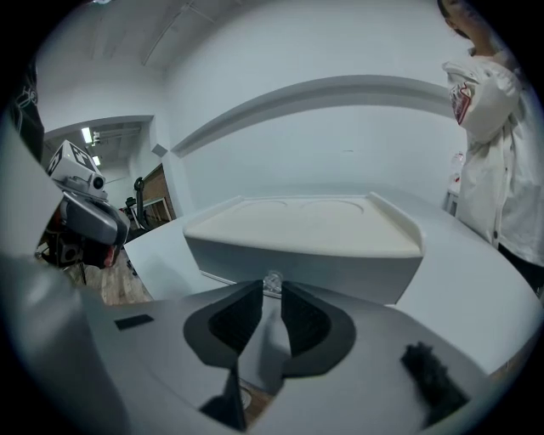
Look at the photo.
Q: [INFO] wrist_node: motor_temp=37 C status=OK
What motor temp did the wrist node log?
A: The wrist node logged a motor temp of 37 C.
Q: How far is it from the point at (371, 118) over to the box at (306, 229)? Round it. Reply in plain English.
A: It comes to 43 inches.
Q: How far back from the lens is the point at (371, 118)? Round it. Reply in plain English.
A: That's 25 inches.
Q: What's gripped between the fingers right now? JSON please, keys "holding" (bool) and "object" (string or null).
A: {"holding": false, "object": null}
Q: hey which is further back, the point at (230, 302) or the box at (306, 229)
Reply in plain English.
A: That's the box at (306, 229).
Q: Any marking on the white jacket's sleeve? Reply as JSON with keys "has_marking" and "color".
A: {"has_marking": true, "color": "red"}
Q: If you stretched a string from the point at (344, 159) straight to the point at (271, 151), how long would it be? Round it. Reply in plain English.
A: Roughly 24 inches.
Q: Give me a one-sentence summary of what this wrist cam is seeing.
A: A fisheye view of a dark two-fingered gripper over a white surface with a pale tray-like object ahead, a person in a white jacket on the right and white robotic-looking equipment on the left.
